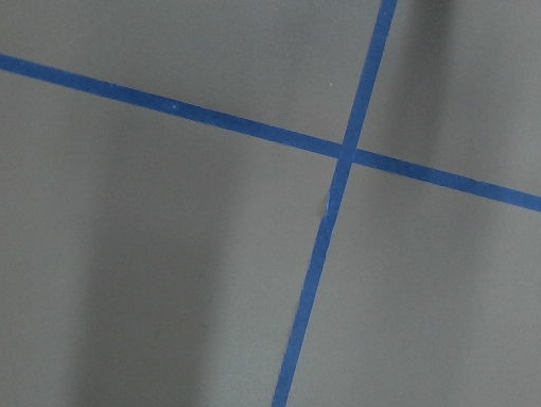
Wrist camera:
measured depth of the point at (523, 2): 0.318 m.
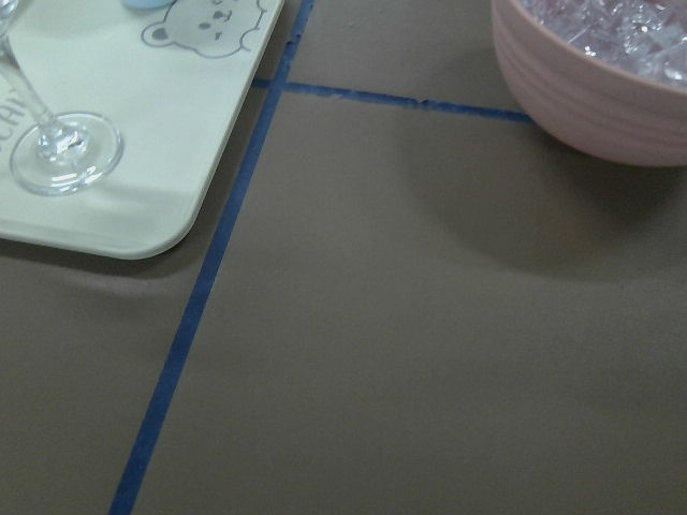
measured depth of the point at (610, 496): 0.225 m.
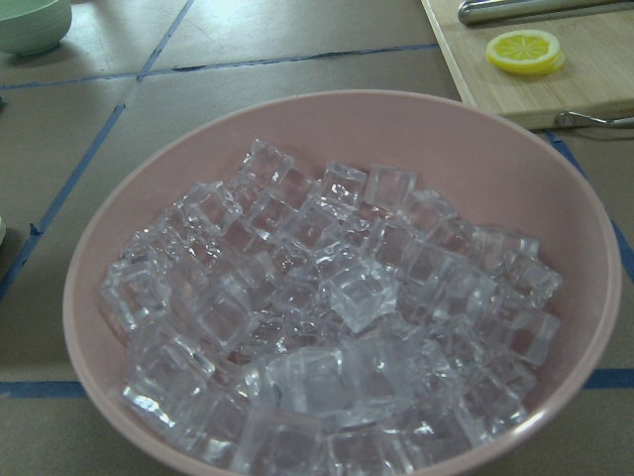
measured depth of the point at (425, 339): 0.179 m.
